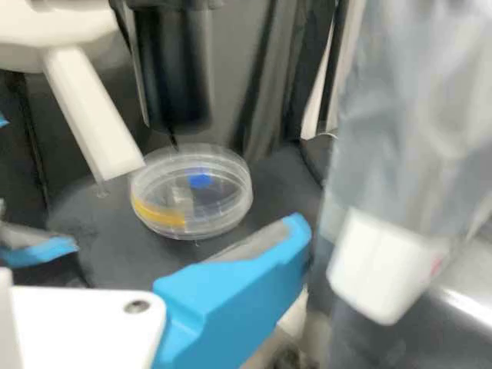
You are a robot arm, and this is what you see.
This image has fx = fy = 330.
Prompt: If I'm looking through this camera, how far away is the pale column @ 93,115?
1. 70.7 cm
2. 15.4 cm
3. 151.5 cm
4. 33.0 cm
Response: 4

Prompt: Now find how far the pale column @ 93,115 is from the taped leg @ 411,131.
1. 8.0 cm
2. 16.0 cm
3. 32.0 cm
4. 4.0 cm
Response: 3

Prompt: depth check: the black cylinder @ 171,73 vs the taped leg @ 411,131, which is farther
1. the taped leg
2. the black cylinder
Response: 2

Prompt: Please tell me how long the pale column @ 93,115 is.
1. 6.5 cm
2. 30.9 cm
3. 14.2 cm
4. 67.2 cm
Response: 3

